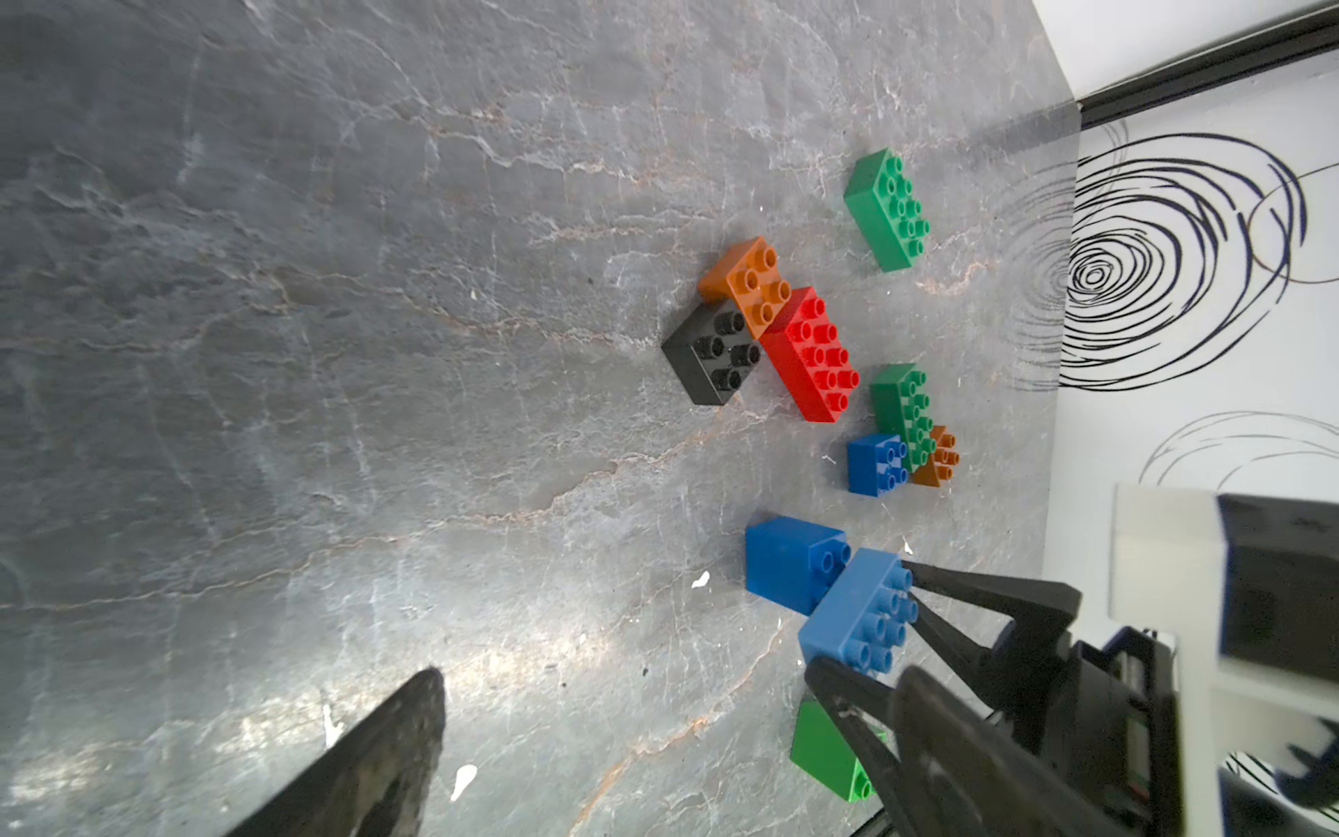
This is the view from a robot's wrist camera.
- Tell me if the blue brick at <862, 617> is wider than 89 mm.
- No
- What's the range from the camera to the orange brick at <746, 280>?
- 20.6 cm or so.
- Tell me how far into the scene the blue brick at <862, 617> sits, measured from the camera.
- Its depth is about 19.4 cm.
